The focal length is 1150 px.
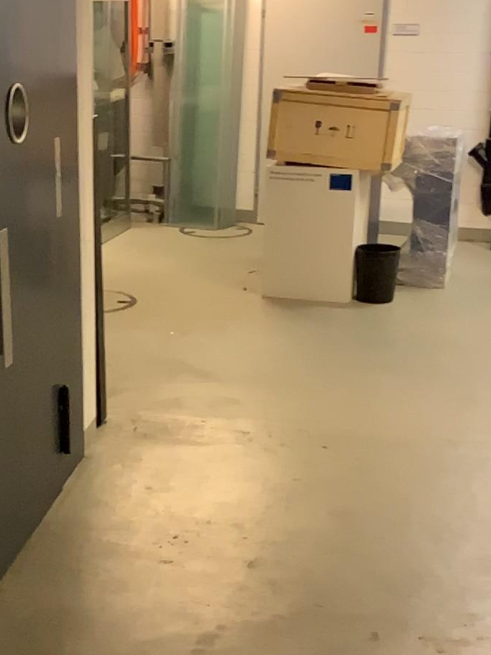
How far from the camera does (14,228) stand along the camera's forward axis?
3989mm

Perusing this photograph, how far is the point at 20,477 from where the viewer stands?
13.7ft

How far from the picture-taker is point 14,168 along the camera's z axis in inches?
155

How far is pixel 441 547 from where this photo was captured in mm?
4271

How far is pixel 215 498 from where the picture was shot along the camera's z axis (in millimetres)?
4591

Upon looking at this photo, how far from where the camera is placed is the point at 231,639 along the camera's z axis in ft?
11.8

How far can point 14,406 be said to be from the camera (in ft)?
13.3
